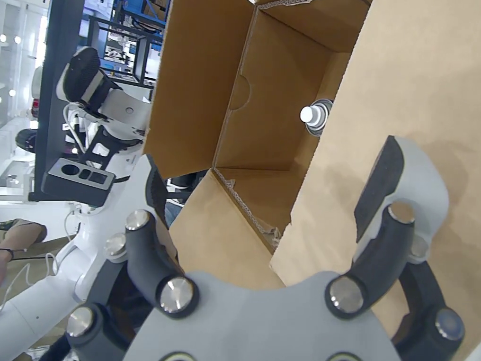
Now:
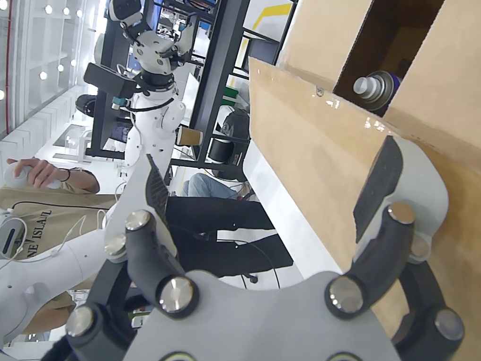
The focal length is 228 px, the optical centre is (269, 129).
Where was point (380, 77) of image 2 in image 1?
[323, 104]
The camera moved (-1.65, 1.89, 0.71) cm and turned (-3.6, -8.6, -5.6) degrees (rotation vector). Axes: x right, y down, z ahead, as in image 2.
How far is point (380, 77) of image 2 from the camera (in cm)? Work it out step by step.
Same point in image 1: (323, 104)
Lens distortion: too large to triangulate
Estimated depth ≈ 21.2 cm
